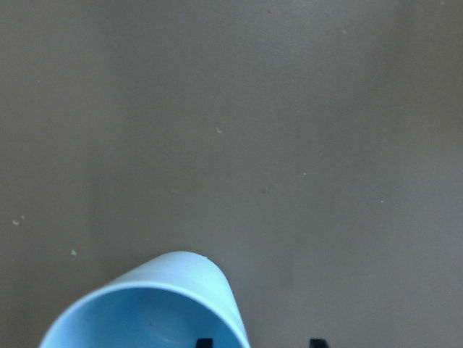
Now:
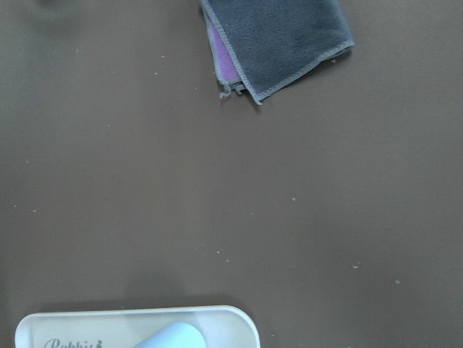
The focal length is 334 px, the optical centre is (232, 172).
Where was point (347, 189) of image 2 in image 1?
[25, 99]
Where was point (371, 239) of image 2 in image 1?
[46, 183]
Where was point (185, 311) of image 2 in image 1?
out of view
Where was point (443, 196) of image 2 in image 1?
[158, 132]
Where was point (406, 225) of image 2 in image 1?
[100, 167]
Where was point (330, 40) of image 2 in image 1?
out of view
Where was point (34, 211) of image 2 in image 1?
out of view
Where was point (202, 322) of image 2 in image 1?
out of view
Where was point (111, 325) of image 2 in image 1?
out of view
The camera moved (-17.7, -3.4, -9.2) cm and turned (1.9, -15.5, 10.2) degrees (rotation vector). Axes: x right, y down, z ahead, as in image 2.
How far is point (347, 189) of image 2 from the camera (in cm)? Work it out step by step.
In image 1: (25, 99)
Lens distortion: small
Without the rotation = (25, 99) rotated by (-1.9, 15.5, -10.2) degrees = (128, 144)
Disparity in x = 128 - 347 = -219 px
Pixels from centre = 128 - 232 = -104 px
Depth = (focal length * move right - pixels from centre * move ahead) / disparity = (334 * (-17.7) - (-104) * (-9.2)) / (-219) = (-5911.8 - 956.8) / (-219) = -6868.6 / (-219) = 31.4 cm
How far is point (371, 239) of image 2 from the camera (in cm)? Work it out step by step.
In image 1: (46, 183)
Lens distortion: small
Without the rotation = (46, 183) rotated by (-1.9, 15.5, -10.2) degrees = (156, 215)
Disparity in x = 156 - 371 = -215 px
Pixels from centre = 156 - 232 = -76 px
Depth = (focal length * move right - pixels from centre * move ahead) / disparity = (334 * (-17.7) - (-76) * (-9.2)) / (-215) = (-5911.8 - 699.2) / (-215) = -6611 / (-215) = 30.7 cm
